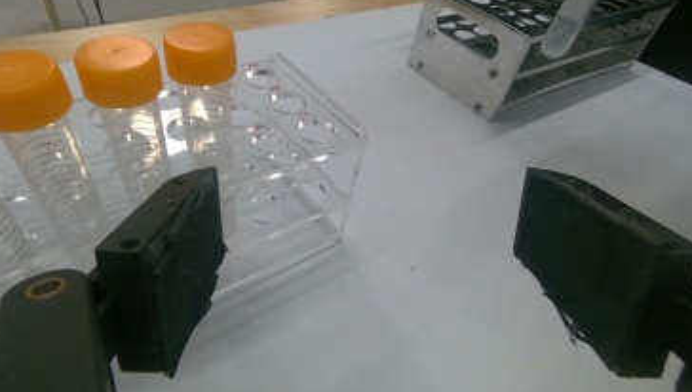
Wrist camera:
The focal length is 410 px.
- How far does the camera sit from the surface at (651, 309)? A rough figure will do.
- 69 millimetres
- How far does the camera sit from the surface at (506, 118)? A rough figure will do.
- 347 millimetres
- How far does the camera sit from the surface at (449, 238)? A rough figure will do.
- 243 millimetres
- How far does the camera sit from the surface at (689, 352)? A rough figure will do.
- 65 millimetres
